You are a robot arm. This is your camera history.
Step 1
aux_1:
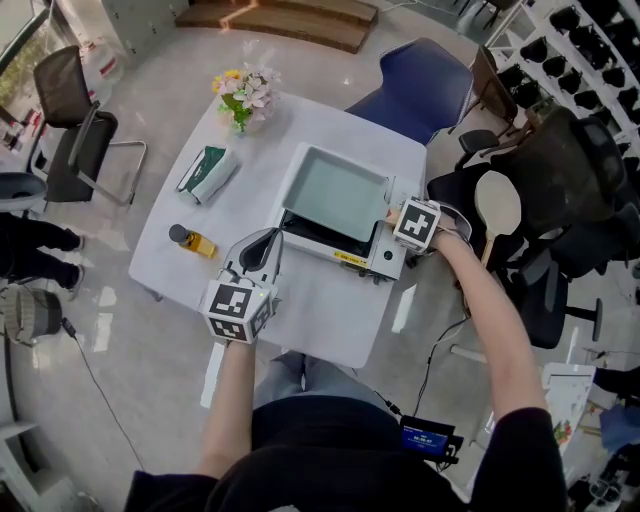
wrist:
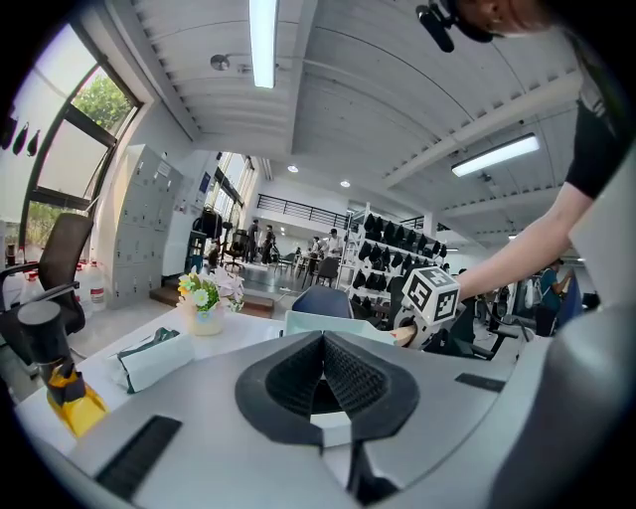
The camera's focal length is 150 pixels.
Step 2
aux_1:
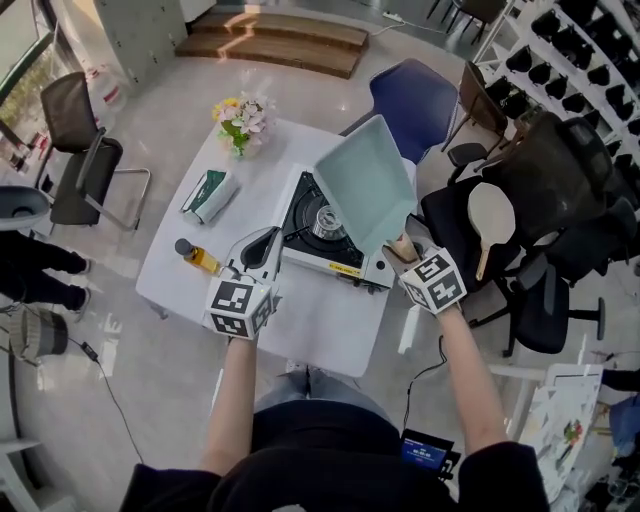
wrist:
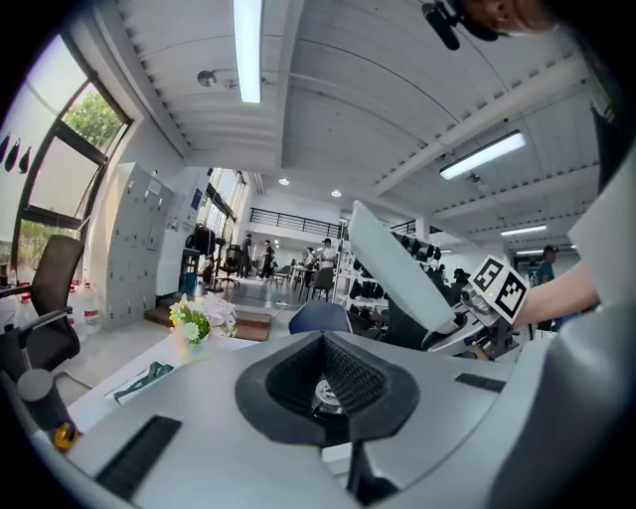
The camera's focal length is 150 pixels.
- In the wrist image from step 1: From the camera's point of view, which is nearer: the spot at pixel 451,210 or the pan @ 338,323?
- The pan @ 338,323.
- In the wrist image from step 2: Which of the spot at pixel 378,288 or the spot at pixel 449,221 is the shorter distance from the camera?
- The spot at pixel 378,288.
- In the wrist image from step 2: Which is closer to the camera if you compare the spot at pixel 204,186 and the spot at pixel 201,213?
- The spot at pixel 204,186.
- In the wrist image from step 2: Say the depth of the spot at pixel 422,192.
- 257 cm.
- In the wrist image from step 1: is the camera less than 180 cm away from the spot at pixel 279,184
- No.
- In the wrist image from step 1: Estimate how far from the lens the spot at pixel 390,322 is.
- 107 cm.
